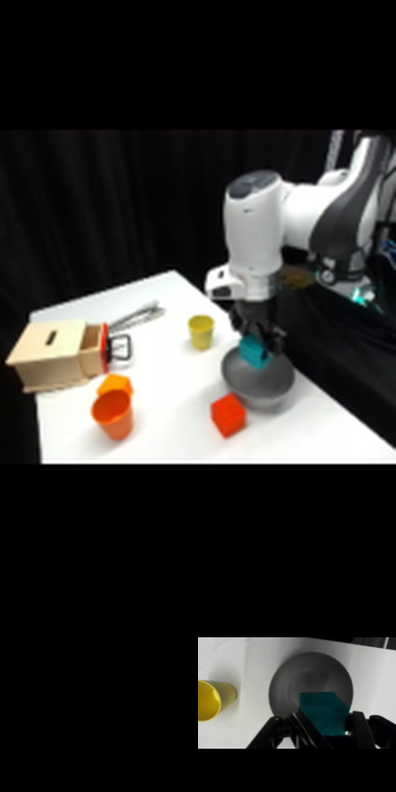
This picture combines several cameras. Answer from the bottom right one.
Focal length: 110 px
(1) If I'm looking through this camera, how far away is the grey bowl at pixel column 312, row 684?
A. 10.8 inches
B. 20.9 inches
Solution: A.
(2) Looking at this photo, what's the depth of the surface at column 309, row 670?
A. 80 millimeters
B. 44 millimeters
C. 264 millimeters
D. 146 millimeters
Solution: C.
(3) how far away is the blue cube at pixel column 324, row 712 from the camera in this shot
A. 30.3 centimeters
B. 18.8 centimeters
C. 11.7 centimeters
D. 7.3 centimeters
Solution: C.
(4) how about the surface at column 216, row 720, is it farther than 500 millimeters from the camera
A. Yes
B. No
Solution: B.
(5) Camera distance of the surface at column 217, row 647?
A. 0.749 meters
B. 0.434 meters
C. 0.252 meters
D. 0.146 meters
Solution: C.
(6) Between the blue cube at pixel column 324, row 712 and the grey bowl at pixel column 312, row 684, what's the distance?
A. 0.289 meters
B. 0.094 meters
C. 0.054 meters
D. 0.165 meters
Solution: D.
